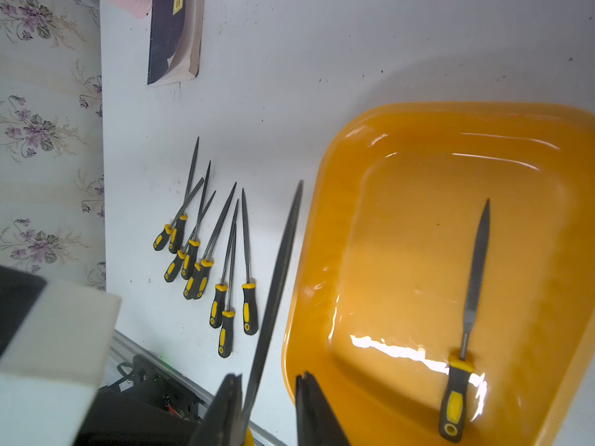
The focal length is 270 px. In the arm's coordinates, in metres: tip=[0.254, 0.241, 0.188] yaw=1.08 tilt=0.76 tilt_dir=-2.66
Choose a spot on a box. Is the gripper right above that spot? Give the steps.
Box: at (405, 262)
Spot straight below the gripper: (391, 287)
Error right in the image ≈ 0.010 m
Error up in the image ≈ 0.021 m
Image right, in the arm's axes = (cos(yaw), sin(yaw)) = (cos(1.08), sin(1.08)) = (0.471, 0.882)
Image up, in the arm's axes = (-sin(yaw), cos(yaw)) = (-0.882, 0.471)
Move = error right × image right + error up × image up = 0.010 × (0.471, 0.882) + 0.021 × (-0.882, 0.471) = (-0.014, 0.019) m
Target = tip + move = (0.254, 0.241) + (-0.014, 0.019) = (0.240, 0.260) m
Distance to move = √((-0.014)² + 0.019²) = 0.024 m
Lined up (within 0.02 m)? 0.024 ≥ 0.02, so no
